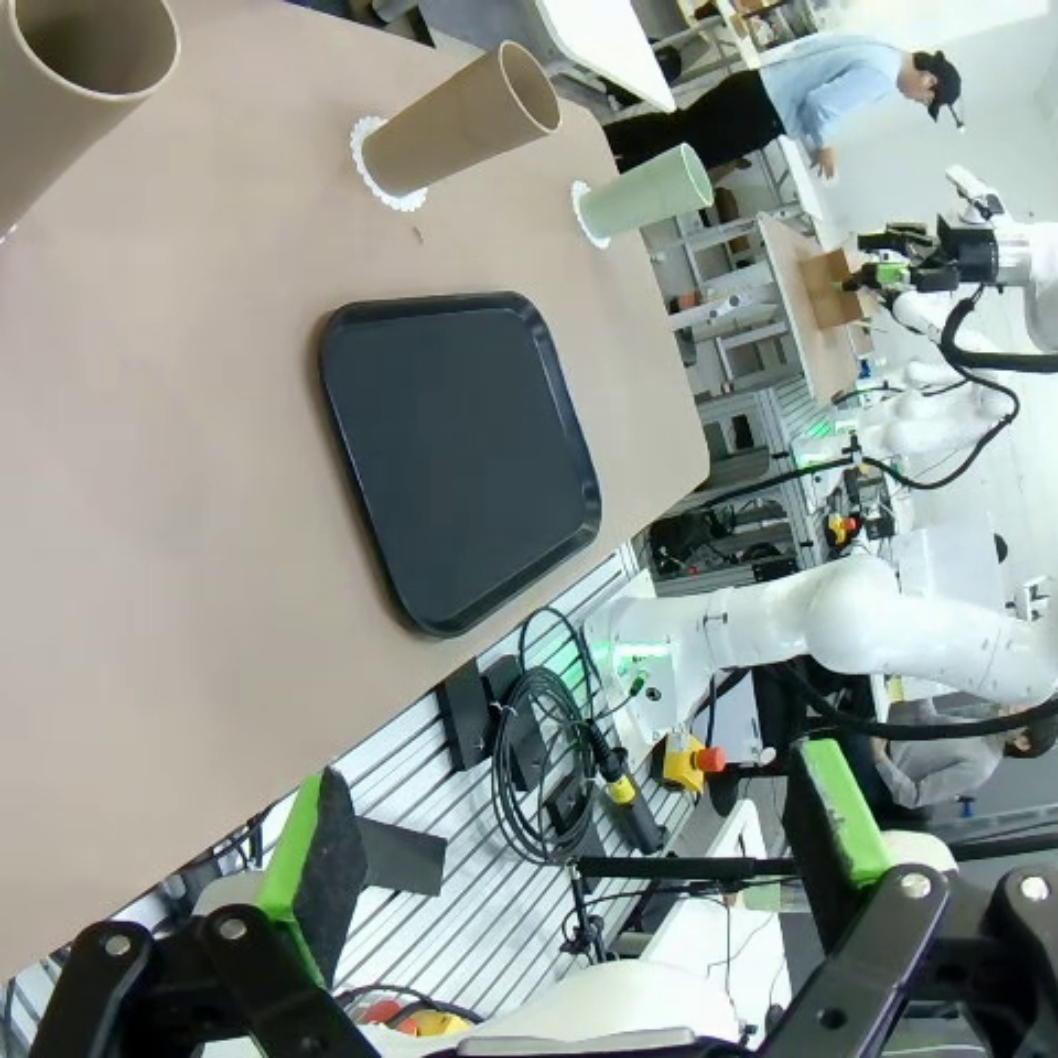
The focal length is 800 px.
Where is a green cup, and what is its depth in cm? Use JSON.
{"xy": [671, 186], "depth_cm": 95.9}
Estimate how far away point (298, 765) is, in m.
0.47
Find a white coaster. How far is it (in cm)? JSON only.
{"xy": [406, 203], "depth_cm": 67.2}
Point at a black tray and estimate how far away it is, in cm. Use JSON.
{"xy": [446, 386], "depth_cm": 66.6}
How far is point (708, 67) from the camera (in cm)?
360.4
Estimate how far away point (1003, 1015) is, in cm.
7.5
